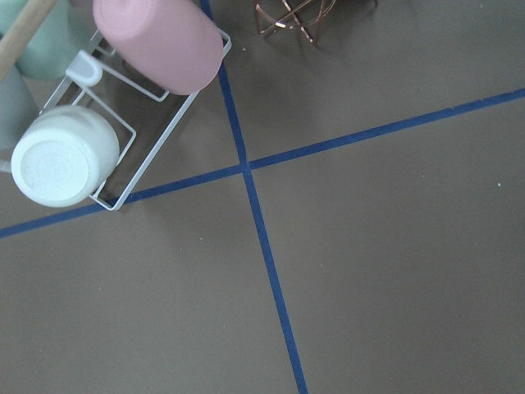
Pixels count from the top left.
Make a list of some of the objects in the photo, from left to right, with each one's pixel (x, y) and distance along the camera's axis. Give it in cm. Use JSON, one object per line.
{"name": "white cup", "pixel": [18, 110], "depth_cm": 33.0}
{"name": "light green cup", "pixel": [47, 56], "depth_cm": 33.2}
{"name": "white cup", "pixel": [67, 152], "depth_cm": 27.1}
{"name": "white wire rack", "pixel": [85, 71], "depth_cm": 27.4}
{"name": "pink cup", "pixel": [173, 43], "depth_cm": 30.2}
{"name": "copper wire basket", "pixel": [291, 19], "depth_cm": 42.6}

